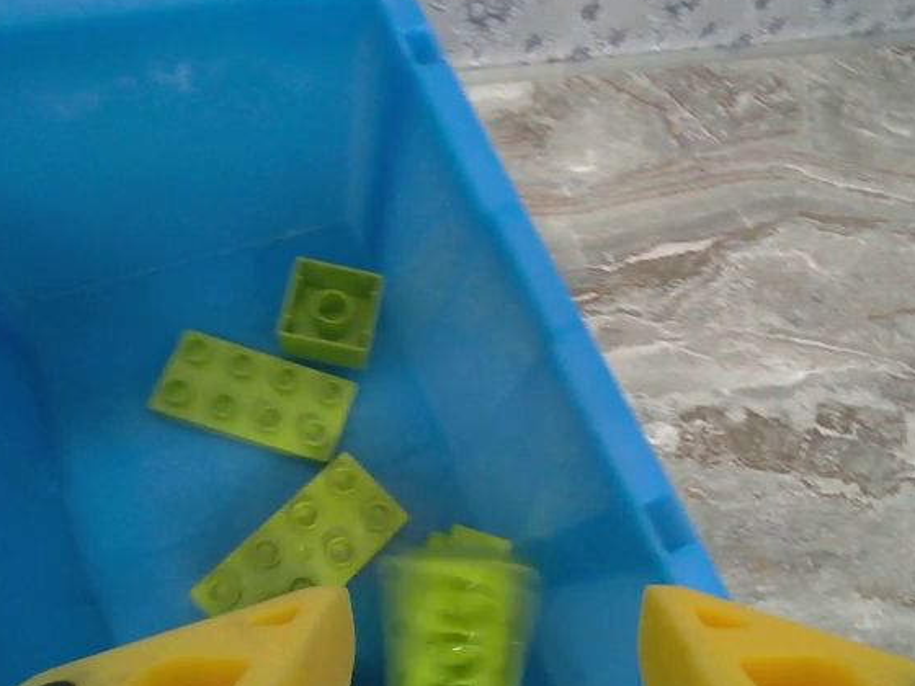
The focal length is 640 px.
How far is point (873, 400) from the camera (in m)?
0.304
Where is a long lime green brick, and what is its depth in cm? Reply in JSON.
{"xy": [223, 387], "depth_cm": 22.3}
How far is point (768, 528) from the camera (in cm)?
26.9
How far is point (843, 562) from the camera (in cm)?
27.1
